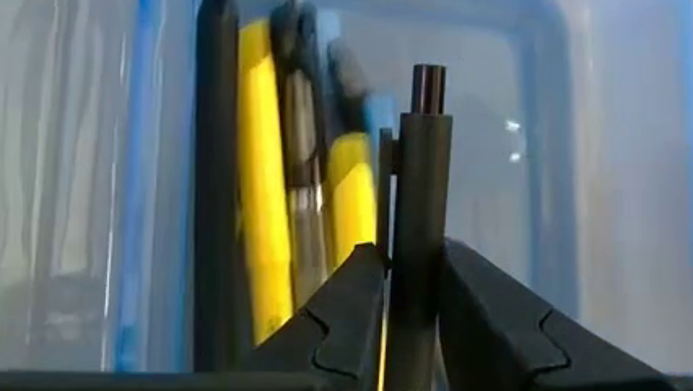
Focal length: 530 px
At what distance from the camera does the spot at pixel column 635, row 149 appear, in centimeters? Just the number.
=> 19.1
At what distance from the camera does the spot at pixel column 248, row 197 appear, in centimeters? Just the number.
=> 13.1
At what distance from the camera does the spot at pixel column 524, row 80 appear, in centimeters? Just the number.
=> 17.8
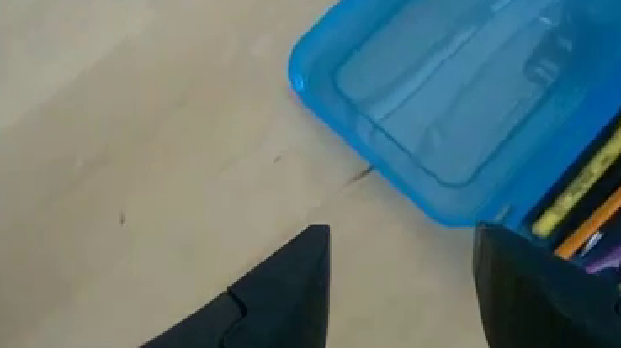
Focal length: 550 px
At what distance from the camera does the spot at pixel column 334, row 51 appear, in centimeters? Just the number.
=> 31.1
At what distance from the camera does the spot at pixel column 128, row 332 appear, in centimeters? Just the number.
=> 29.2
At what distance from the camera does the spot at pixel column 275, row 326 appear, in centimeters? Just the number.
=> 6.5
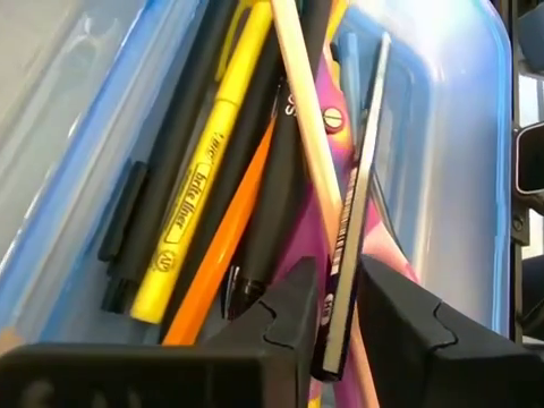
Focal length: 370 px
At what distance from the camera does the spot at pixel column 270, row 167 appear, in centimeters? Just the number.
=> 11.1
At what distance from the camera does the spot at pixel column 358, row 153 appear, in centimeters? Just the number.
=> 11.7
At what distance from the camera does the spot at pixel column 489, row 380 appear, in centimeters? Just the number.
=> 4.0
